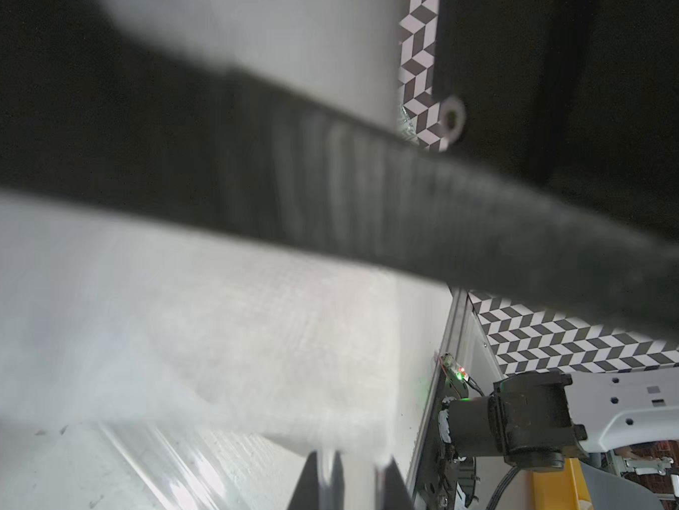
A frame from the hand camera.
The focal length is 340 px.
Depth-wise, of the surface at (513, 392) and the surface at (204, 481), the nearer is the surface at (204, 481).
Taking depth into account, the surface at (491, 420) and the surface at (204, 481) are 30cm apart.
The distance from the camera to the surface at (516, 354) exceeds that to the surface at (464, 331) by 9cm.
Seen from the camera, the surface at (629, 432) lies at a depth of 28cm.
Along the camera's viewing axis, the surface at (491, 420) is 35cm out.
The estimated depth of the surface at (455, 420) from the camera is 38cm.
